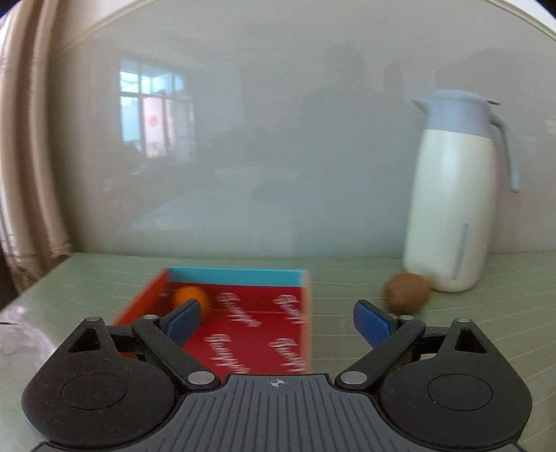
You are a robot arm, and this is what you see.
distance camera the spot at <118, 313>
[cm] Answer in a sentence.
The depth of the spot at <118, 313> is 28.8 cm.
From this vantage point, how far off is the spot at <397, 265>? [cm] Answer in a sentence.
Looking through the camera, the spot at <397, 265> is about 37.4 cm away.
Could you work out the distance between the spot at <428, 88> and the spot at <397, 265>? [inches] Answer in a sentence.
In the real scene, the spot at <428, 88> and the spot at <397, 265> are separated by 11.4 in, point to point.
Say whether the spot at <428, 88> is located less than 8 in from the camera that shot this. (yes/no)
No.
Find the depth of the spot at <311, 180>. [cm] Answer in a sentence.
Along the camera's viewing axis, the spot at <311, 180> is 39.6 cm out.
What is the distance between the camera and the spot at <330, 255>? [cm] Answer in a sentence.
From the lens, the spot at <330, 255> is about 43.6 cm away.
